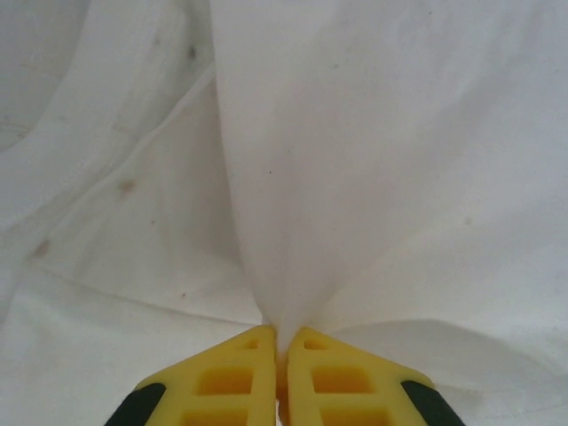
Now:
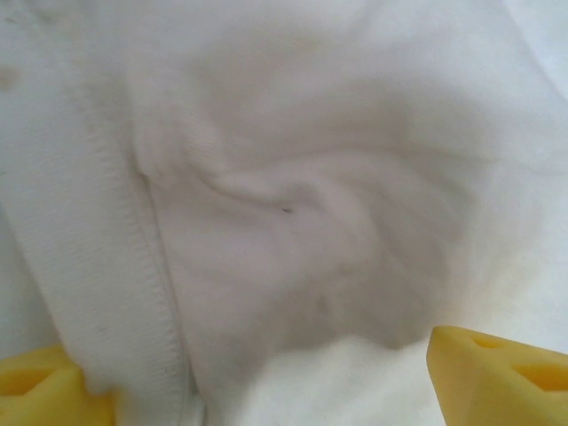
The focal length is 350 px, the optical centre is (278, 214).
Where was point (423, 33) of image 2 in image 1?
out of view
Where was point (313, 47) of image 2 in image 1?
out of view
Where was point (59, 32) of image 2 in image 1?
out of view
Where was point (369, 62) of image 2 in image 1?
out of view
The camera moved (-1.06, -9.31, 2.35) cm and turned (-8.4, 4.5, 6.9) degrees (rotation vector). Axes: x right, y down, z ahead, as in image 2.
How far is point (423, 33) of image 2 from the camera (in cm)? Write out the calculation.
In image 1: out of view, so can't triangulate
Depth by eye ≈ 9.7 cm
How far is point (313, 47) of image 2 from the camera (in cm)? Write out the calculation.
In image 1: out of view, so can't triangulate
Depth by eye ≈ 9.1 cm
